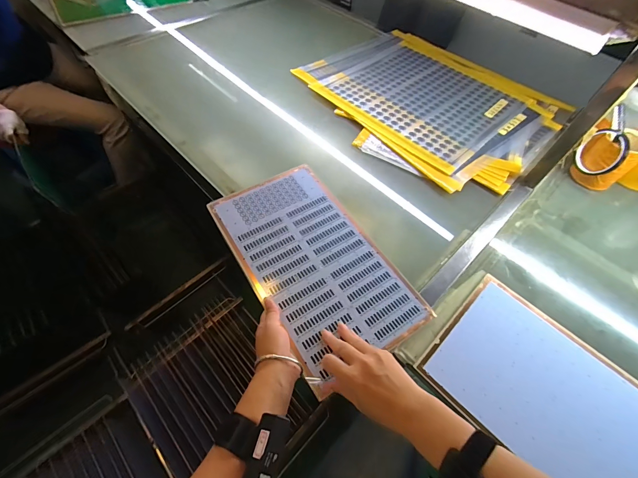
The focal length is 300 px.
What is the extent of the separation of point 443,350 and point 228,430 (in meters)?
0.319

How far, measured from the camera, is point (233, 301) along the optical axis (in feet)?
3.154

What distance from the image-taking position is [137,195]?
1356 millimetres

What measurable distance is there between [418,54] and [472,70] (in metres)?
0.165

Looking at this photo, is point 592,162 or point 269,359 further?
point 592,162

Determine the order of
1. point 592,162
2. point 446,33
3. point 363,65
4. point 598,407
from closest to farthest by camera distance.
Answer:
1. point 598,407
2. point 592,162
3. point 363,65
4. point 446,33

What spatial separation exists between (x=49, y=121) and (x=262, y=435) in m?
1.392

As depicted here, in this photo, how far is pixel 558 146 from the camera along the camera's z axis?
574mm

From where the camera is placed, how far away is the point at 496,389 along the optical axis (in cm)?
43.8

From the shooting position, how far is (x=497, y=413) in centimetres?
42.3

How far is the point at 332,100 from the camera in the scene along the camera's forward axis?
0.751 meters

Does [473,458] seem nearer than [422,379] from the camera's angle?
Yes

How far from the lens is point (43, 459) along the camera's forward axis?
2.449ft

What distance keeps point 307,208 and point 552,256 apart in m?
0.493

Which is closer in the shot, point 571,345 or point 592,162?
point 571,345

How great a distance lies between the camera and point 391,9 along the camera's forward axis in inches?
60.75

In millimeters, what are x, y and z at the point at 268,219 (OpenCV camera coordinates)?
(-97, -38, 572)

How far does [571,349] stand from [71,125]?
5.433 feet

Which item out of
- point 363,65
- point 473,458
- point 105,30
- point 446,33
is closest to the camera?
point 473,458

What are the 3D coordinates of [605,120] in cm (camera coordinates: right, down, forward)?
(56.4, -23.4, 60.4)

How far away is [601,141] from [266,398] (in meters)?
0.760

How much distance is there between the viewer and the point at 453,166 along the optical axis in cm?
65.1

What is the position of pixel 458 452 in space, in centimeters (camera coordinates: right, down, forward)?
(14.0, 21.4, 30.7)
